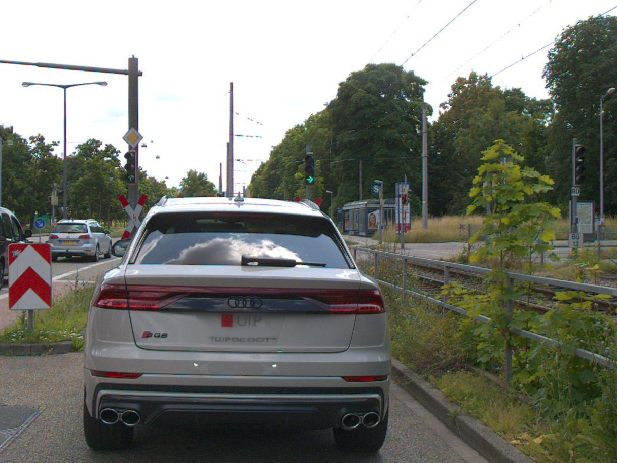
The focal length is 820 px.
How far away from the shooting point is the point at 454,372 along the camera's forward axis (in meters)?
7.67

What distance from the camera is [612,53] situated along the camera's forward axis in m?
69.8

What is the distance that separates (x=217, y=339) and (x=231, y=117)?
5348 centimetres

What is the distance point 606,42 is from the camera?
71338mm

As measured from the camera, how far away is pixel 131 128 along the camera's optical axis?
21.9m

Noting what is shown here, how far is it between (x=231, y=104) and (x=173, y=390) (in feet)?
176

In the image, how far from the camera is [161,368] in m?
4.54

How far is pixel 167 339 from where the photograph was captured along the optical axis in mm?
4591

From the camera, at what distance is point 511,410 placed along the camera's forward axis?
6.13 meters

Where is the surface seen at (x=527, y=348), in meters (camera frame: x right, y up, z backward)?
(1.92, -0.98, -7.39)

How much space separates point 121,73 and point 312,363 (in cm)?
1850

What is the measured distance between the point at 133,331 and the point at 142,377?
0.25 meters

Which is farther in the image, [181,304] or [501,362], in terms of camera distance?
[501,362]

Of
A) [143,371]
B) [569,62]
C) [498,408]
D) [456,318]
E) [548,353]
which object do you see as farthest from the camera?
[569,62]

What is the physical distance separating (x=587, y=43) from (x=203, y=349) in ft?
243

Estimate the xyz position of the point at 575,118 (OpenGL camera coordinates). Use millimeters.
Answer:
(23011, 9313, -72527)

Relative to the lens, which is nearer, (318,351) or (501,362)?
(318,351)

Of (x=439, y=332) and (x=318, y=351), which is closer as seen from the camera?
(x=318, y=351)

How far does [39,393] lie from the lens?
6974mm

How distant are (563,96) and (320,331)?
74724 millimetres

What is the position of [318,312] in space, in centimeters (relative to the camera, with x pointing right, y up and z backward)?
(6, -45, -479)

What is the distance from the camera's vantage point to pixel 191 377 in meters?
4.58

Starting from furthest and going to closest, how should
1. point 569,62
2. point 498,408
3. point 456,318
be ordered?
1. point 569,62
2. point 456,318
3. point 498,408
